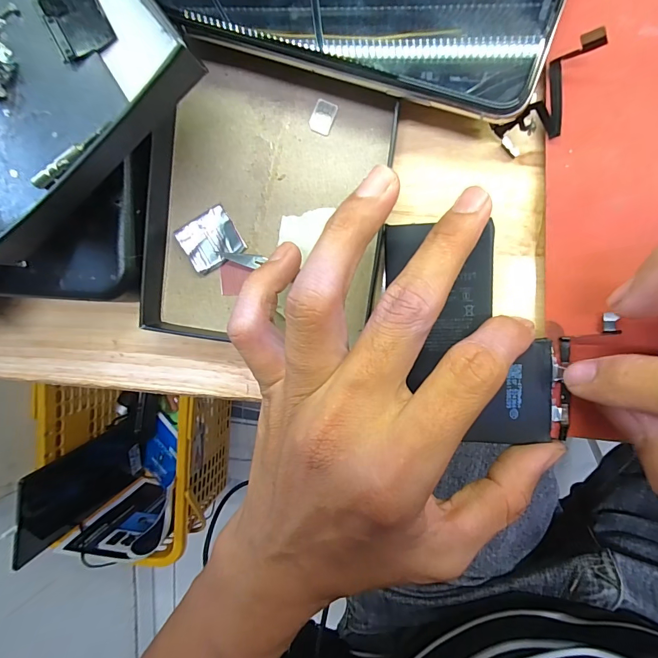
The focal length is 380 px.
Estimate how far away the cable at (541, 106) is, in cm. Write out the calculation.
Endpoints: (607, 36), (502, 147)
Real size ≈ 5.6 cm
Apparent size = √((607 - 502)² + (147 - 36)²) = 153 px
Depth = focal length × real size / apparent size = 380 × 5.6 / 153 = 13.9 cm
